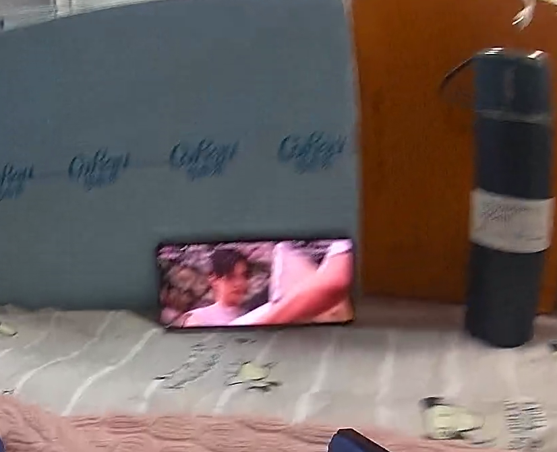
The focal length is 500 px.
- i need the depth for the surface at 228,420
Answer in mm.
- 247 millimeters
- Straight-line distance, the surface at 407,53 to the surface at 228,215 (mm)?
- 206 millimeters
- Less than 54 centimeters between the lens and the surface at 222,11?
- yes
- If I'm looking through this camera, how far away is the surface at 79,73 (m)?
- 0.376 meters
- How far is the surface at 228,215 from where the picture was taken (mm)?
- 405 millimeters
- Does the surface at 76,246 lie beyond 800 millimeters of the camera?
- no
